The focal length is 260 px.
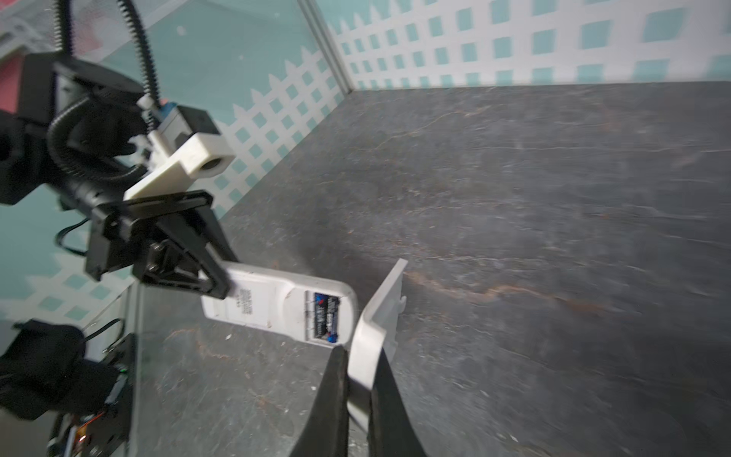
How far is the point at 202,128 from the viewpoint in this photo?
0.205 m

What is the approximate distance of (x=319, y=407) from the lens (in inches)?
2.74

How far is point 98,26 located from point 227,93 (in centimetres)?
23.1

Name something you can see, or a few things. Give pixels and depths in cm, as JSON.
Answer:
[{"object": "white remote", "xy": [273, 300], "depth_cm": 22.2}]

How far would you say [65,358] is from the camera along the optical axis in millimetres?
335

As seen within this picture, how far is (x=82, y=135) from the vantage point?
0.713ft

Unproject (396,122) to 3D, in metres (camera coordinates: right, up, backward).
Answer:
(0.074, 0.180, -0.511)

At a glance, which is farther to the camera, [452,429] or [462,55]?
[462,55]

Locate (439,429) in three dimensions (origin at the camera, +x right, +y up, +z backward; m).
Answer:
(0.061, -0.152, -0.196)

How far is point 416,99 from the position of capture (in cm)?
52.6

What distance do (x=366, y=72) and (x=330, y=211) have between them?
45.9cm

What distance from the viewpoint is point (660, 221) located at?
0.691 ft

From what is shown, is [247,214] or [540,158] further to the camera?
[247,214]

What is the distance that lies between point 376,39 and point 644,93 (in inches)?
19.48

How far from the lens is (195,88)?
23.33 inches

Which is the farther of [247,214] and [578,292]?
[247,214]

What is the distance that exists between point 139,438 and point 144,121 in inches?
14.52

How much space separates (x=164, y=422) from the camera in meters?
0.325
